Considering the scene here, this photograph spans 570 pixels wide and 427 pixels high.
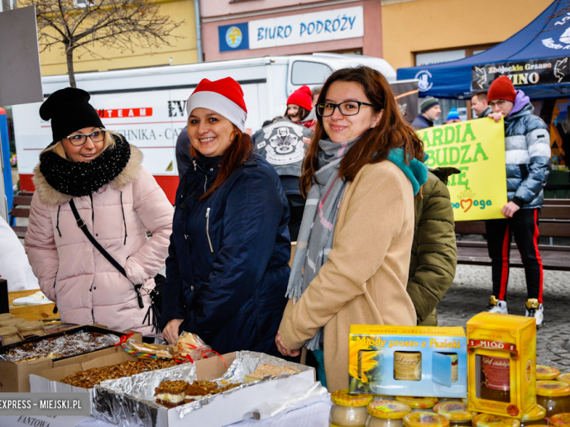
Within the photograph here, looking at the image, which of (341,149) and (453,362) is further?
(341,149)

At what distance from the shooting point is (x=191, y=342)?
2.25 meters

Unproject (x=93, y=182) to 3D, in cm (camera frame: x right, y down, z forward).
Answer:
(-93, -15, 294)

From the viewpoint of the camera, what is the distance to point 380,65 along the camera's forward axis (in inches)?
498

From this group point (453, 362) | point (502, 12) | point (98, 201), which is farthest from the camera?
point (502, 12)

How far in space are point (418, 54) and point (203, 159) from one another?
13776 millimetres

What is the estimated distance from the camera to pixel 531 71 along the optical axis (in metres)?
7.88

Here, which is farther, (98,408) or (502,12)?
(502,12)

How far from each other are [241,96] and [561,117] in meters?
10.3

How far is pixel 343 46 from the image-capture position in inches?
629

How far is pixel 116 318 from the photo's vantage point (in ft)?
9.65

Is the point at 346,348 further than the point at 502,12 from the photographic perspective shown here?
No

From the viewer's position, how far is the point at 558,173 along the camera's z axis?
11.0 m

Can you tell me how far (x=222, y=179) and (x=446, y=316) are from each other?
4.24 metres

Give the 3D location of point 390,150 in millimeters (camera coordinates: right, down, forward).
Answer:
(380, -226, 2165)

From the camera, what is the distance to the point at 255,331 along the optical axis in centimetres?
242

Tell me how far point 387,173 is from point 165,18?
10.3m

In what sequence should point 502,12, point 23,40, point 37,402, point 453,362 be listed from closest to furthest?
1. point 453,362
2. point 37,402
3. point 23,40
4. point 502,12

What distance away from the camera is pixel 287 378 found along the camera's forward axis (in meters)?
1.84

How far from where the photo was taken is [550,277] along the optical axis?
25.7 feet

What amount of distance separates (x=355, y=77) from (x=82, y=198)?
153 cm

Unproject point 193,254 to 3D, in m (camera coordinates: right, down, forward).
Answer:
(-0.38, 0.17, 2.53)

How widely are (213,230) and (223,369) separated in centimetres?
59
